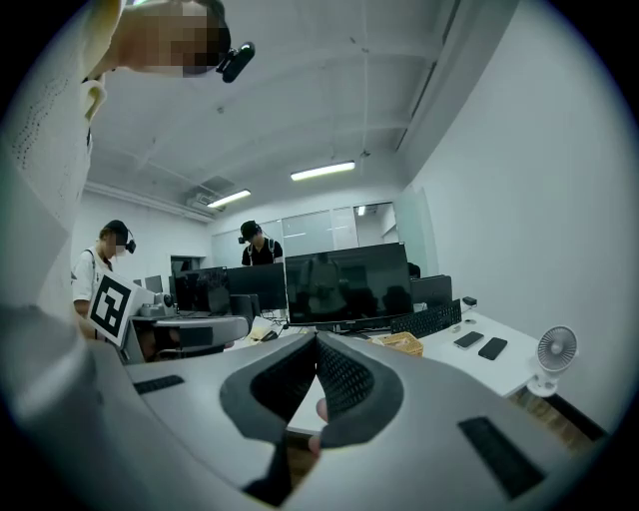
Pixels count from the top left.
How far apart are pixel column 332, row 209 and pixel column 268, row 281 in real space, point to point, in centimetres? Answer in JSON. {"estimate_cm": 251.9}
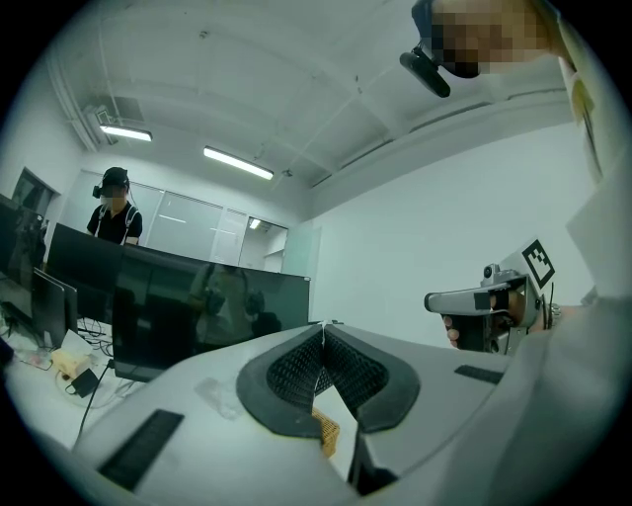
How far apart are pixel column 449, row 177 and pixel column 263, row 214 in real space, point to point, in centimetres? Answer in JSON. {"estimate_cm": 305.8}
